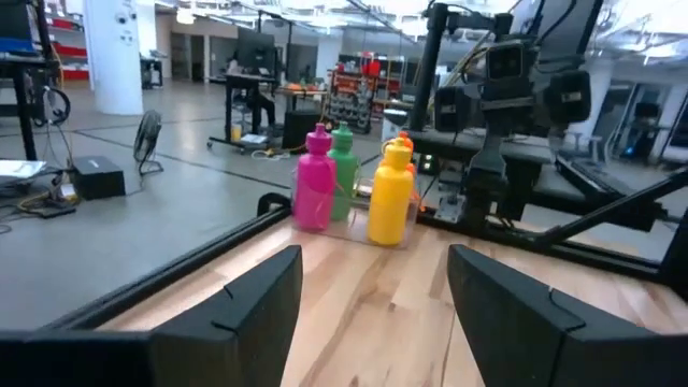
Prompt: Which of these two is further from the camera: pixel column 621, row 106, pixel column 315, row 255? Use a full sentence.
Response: Of pixel column 621, row 106 and pixel column 315, row 255, the camera is farther from pixel column 621, row 106.

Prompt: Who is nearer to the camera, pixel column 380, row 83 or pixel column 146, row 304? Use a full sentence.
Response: Between pixel column 380, row 83 and pixel column 146, row 304, the one more in the foreground is pixel column 146, row 304.

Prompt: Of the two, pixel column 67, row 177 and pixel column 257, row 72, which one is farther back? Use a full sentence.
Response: Looking at pixel column 67, row 177 and pixel column 257, row 72, the one further back is pixel column 257, row 72.

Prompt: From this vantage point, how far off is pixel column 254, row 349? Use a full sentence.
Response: The range from the camera to pixel column 254, row 349 is 0.06 m.

